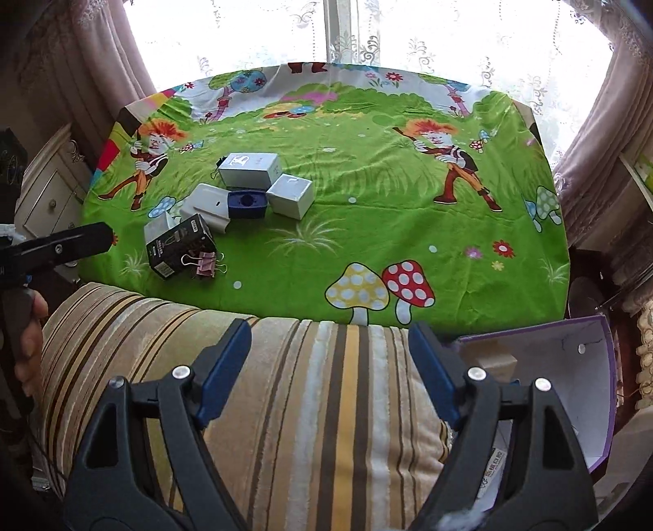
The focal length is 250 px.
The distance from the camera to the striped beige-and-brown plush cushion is 14 centimetres.
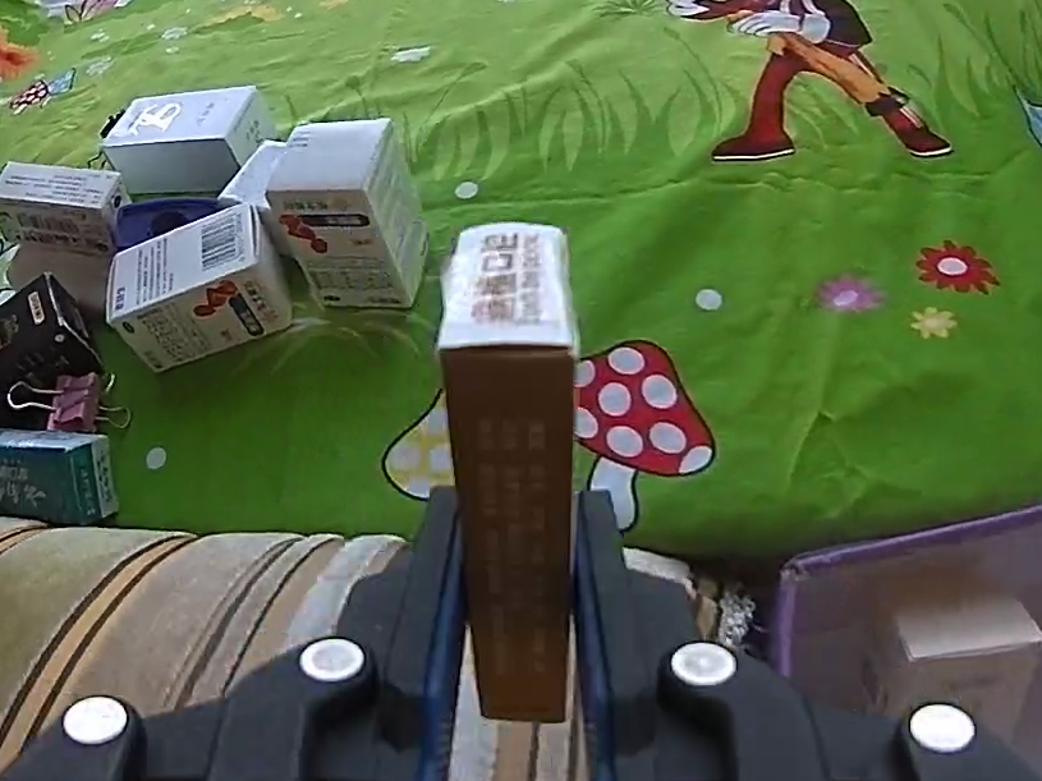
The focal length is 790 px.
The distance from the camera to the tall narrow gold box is 9 centimetres.
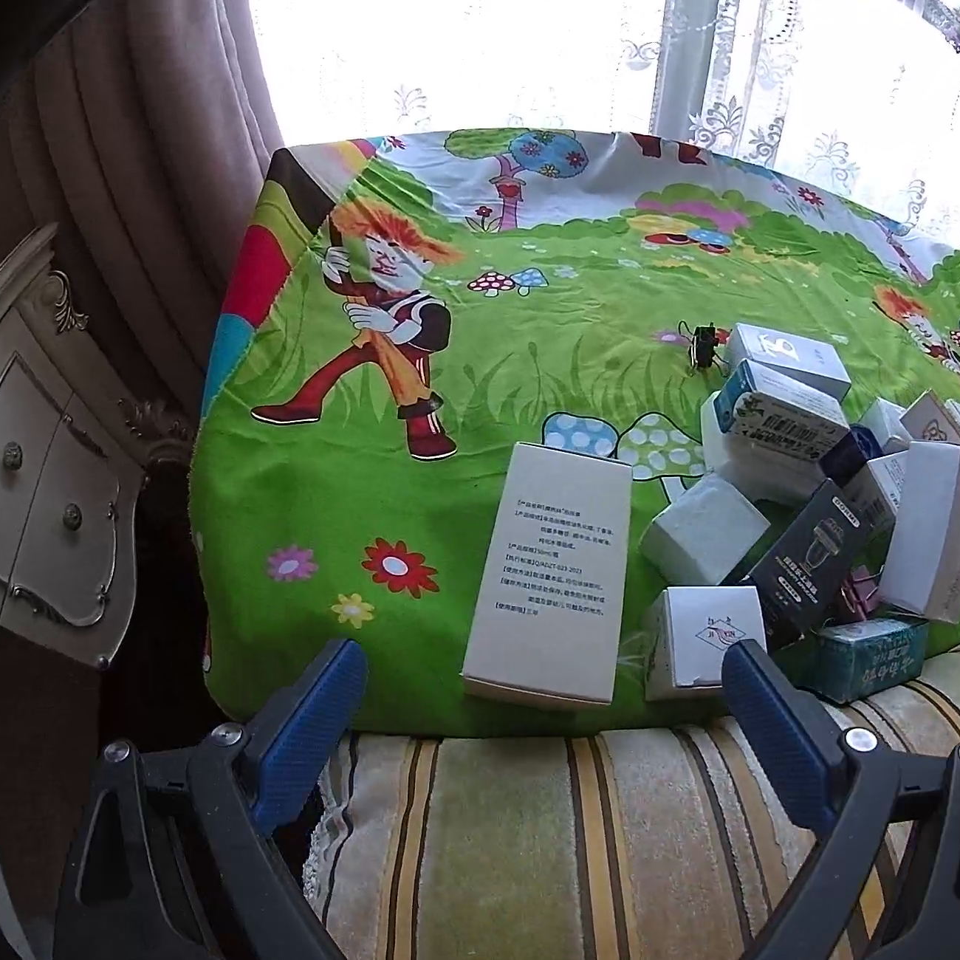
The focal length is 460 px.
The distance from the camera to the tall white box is 16 centimetres.
